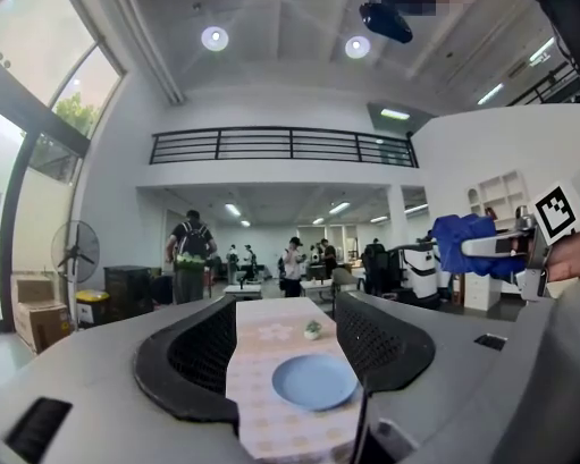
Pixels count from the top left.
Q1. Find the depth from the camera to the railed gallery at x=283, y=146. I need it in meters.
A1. Depth: 3.251 meters.

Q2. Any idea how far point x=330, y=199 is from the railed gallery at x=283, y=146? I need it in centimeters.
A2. Just about 225.5 centimeters.

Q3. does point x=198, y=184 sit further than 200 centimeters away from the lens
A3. yep

